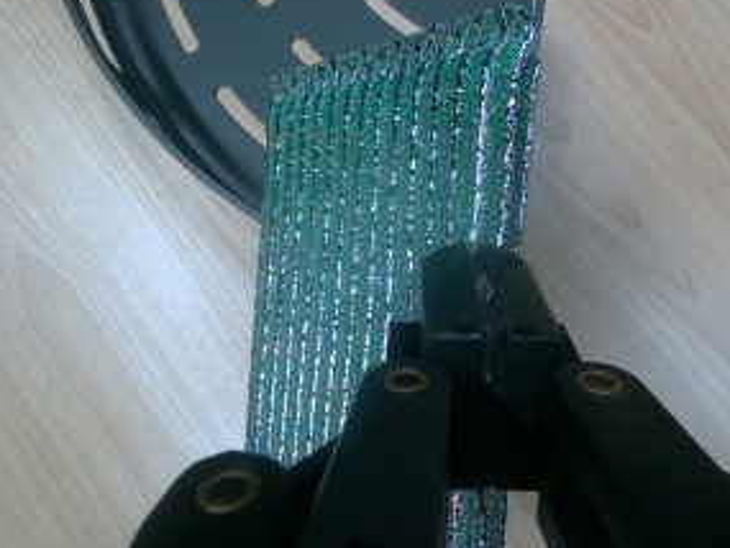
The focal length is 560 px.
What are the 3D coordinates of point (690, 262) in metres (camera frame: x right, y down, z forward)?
(0.140, -0.005, 0.227)

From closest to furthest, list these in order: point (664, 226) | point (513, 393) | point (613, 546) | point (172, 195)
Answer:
point (613, 546)
point (513, 393)
point (664, 226)
point (172, 195)

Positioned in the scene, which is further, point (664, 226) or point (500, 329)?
point (664, 226)

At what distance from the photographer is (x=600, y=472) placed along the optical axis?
0.188 feet

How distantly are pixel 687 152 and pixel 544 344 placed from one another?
0.672 feet

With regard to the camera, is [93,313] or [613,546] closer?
[613,546]

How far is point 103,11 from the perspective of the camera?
260mm

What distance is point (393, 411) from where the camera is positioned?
0.068m

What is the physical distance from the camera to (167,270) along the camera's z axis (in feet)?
0.810

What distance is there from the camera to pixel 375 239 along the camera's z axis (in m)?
0.141

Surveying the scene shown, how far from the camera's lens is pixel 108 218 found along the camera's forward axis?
0.252 metres

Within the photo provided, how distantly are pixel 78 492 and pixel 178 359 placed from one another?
6.7 cm

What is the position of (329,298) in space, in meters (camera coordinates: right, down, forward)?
(-0.009, 0.007, 0.156)

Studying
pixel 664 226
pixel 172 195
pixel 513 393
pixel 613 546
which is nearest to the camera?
pixel 613 546

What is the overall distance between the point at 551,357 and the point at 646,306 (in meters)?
0.176

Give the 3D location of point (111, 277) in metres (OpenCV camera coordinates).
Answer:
(-0.108, 0.002, 0.249)

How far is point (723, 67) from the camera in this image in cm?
23.5

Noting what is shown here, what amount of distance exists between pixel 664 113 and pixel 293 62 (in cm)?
16.7

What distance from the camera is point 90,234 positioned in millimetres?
252

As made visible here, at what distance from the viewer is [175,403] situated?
0.788 feet

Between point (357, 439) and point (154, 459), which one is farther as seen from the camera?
point (154, 459)

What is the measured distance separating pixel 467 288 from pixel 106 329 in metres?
0.201

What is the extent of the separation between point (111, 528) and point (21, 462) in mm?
47
